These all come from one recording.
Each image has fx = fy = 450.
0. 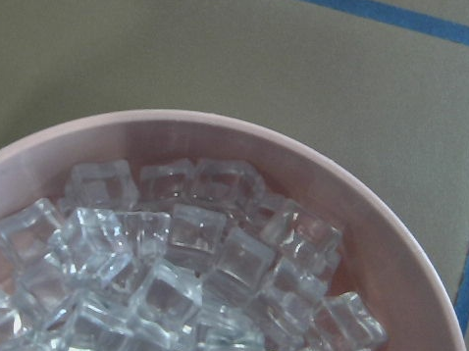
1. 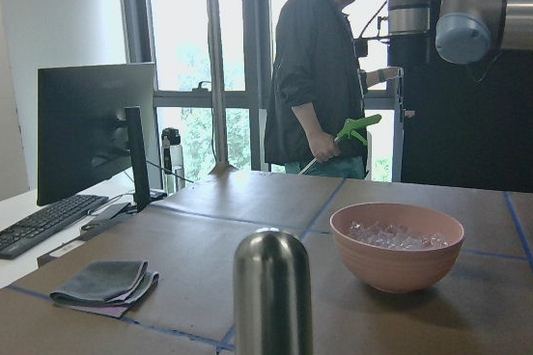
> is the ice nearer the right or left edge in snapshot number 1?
Right
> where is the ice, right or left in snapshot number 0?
Left
